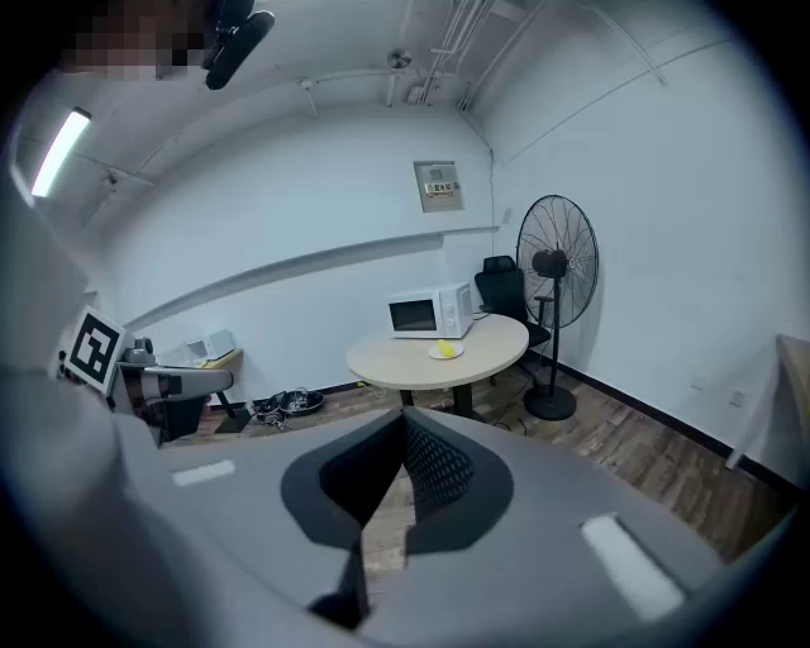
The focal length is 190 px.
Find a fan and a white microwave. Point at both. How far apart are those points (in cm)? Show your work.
Fan: pixel (558, 253), depth ≈ 91.4 cm
White microwave: pixel (439, 311), depth ≈ 91.7 cm
Difference across the image ≈ 81.8 cm
Depth difference = 91.7 - 91.4 = 0.3 cm
Straight-line distance = √(difference across the image² + depth difference²) = √(81.8² + 0.3²) = 81.8 cm
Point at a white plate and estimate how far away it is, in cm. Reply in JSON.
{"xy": [434, 352], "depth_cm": 82.7}
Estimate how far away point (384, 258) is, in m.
1.873
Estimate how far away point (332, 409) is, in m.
1.713
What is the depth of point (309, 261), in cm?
177.2
